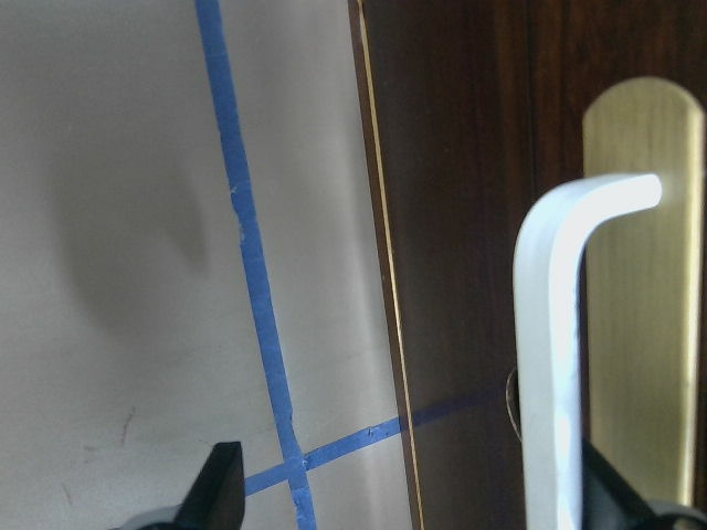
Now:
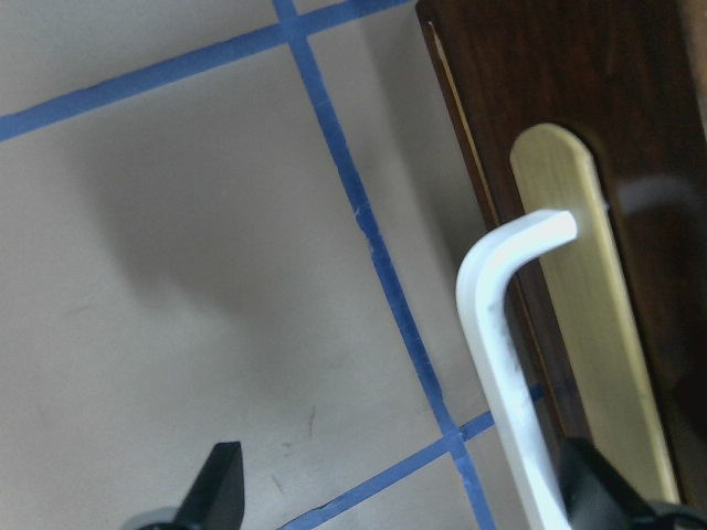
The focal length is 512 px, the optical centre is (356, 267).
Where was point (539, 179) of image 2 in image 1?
moved
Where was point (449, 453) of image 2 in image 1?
[286, 481]
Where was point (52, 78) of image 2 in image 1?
out of view
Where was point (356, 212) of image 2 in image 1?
[232, 189]
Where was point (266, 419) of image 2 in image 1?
[69, 413]
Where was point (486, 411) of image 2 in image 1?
[337, 440]
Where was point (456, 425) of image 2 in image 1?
[301, 451]
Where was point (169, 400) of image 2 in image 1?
out of view
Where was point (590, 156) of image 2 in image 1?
moved
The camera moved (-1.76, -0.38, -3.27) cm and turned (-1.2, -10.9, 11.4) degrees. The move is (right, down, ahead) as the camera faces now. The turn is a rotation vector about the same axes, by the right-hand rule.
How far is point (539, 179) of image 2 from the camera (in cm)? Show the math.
Same point in image 1: it moved, so can't triangulate
Depth ≈ 17.0 cm
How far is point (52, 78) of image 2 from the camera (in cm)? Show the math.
Same point in image 1: out of view, so can't triangulate
Depth ≈ 22.6 cm
